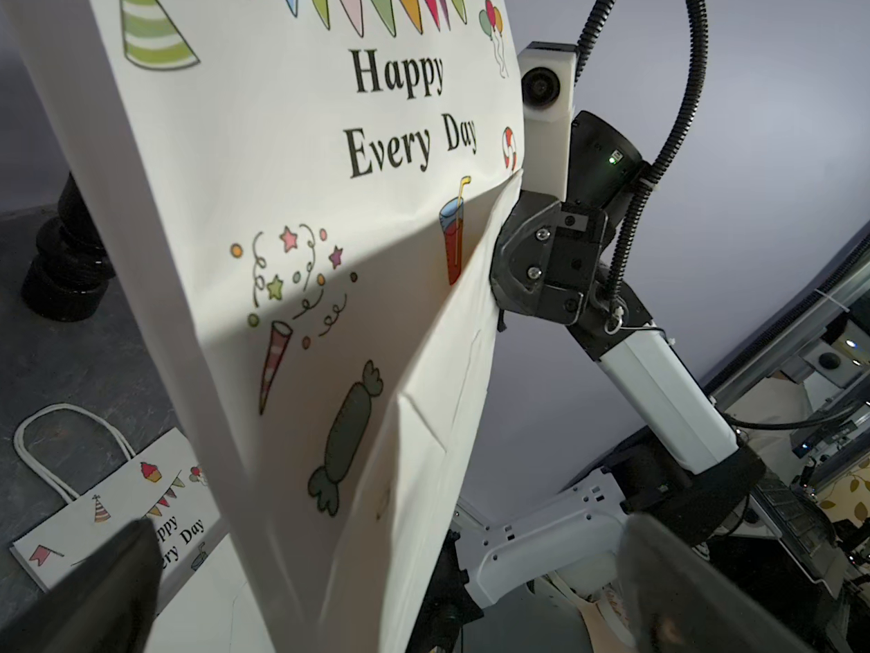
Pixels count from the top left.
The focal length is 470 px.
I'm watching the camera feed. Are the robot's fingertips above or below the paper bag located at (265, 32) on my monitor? below
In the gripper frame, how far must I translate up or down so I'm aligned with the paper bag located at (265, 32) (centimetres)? up 8.7cm
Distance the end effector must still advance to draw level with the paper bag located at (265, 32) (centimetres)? 7.0cm
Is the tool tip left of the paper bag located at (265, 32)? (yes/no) no
